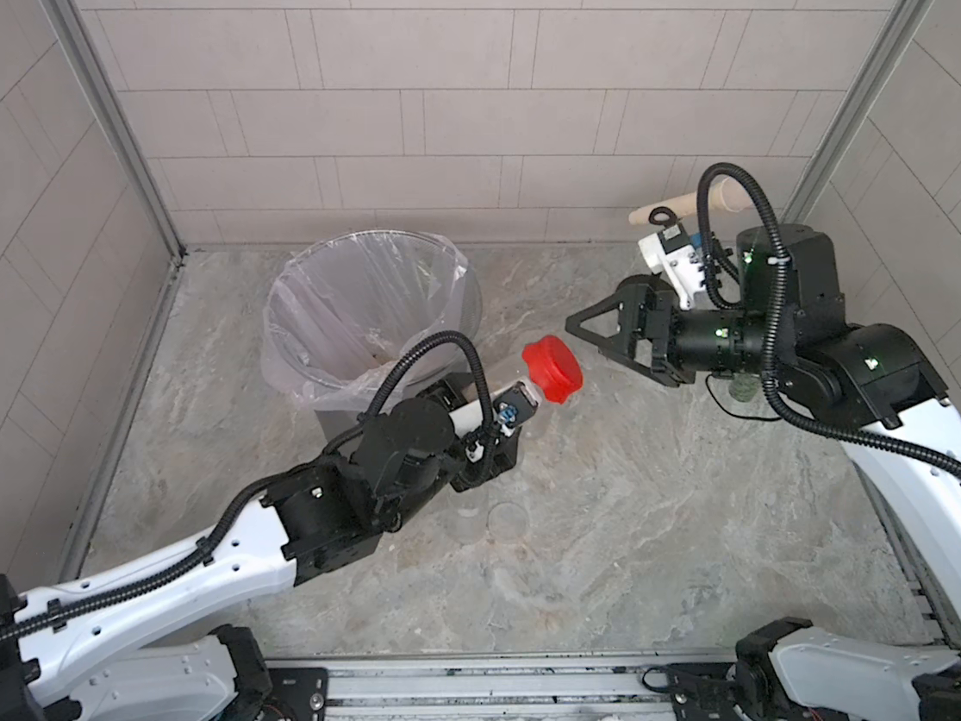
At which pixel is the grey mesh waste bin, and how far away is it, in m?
(341, 311), 0.895 m
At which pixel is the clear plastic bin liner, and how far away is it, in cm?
(340, 311), 88.9 cm
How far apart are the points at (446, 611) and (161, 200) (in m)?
0.857
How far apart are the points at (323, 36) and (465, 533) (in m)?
0.749
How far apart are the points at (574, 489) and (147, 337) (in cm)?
78.4
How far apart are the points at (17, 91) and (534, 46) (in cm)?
71.3
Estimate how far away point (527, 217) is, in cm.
121.9
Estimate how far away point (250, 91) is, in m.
1.017
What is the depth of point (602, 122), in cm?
106.6
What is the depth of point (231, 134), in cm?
106.9
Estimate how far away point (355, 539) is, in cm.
51.4
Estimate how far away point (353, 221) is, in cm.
121.8
